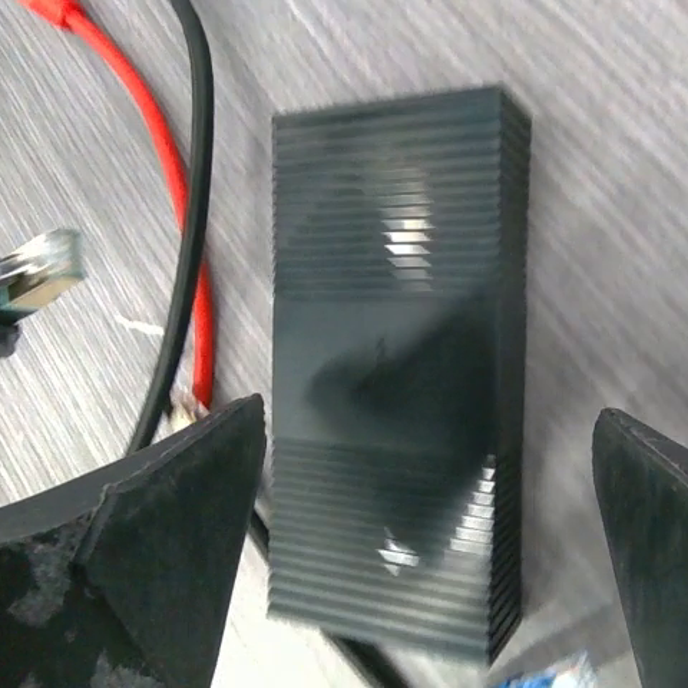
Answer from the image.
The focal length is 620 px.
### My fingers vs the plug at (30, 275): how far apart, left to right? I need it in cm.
Roughly 8 cm left for the plug at (30, 275).

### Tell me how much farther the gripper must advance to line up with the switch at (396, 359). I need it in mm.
14 mm.

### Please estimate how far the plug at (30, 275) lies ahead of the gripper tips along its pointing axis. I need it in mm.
Looks like 13 mm.

